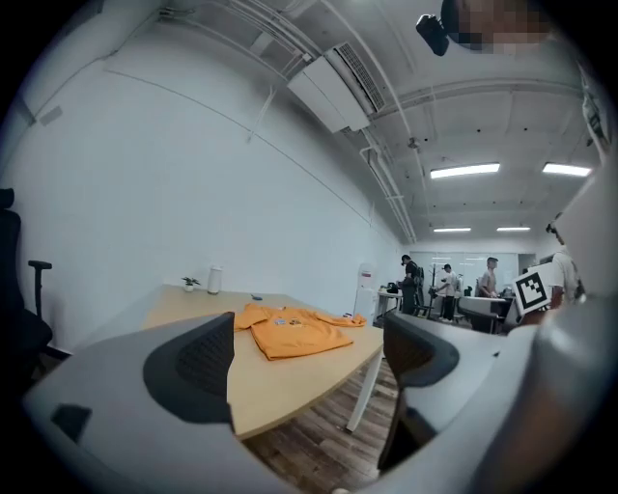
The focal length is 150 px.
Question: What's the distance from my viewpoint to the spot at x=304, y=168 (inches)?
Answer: 62.0

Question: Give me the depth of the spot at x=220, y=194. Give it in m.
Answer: 0.946

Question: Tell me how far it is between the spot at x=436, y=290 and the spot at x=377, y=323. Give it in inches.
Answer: 89.2

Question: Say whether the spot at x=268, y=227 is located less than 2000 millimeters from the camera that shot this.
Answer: yep

